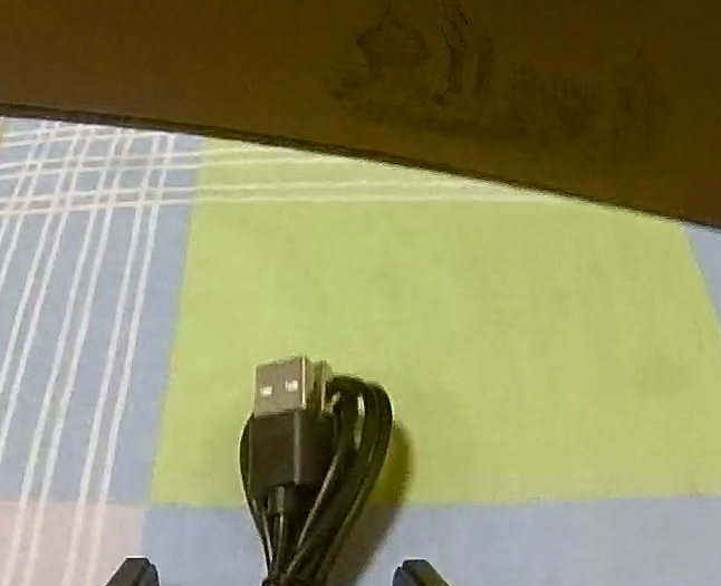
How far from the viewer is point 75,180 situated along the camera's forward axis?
9.93 inches

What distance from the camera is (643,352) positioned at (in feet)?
0.686

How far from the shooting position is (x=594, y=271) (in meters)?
0.227

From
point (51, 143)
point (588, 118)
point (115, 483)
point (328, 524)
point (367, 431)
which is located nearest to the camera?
point (328, 524)

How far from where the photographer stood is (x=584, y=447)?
0.191 m

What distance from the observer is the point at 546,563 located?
6.75 inches

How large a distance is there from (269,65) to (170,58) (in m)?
0.032

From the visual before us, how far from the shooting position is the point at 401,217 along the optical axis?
0.239 m

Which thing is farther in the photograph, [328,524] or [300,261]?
[300,261]

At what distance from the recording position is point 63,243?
0.234 m

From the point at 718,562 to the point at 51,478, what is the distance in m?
0.156

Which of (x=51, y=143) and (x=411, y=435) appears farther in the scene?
(x=51, y=143)

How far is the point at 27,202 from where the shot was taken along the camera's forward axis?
0.809 feet

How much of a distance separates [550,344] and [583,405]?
1.9 centimetres

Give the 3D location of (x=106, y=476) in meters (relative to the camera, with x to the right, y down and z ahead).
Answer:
(-0.059, 0.042, 0.184)

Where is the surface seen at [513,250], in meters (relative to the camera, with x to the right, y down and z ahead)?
(0.043, -0.012, 0.231)

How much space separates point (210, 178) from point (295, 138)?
1.14 inches

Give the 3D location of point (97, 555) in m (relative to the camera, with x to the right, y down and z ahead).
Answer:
(-0.058, 0.057, 0.171)

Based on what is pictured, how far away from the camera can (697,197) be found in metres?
0.231

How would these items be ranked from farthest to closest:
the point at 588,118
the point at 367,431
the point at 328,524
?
the point at 588,118 → the point at 367,431 → the point at 328,524

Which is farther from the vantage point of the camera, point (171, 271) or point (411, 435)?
point (171, 271)

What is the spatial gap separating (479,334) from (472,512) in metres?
0.050

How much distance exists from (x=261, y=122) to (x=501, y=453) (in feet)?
0.419
